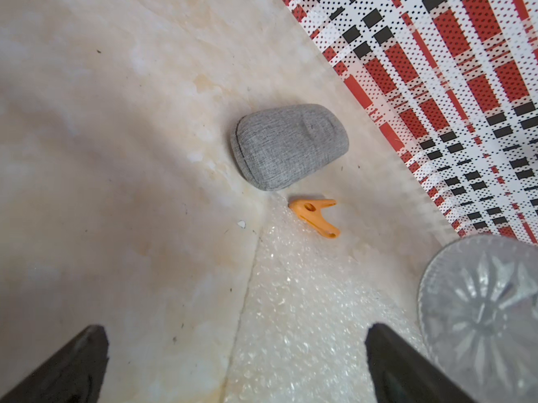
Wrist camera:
Q1. Compared with the jaws, is the oblong grey case at 290,146 on the left or the right? Return JSON.
A1. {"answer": "right"}

Q2. quick one: wrist camera frame, up or down for the fingers to point at the oblong grey case at 290,146
Return JSON.
A2. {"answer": "up"}

Q3. Is the oblong grey case at 290,146 beyond where the jaws end up after a 10 cm advance along their pointing direction? Return JSON.
A3. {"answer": true}

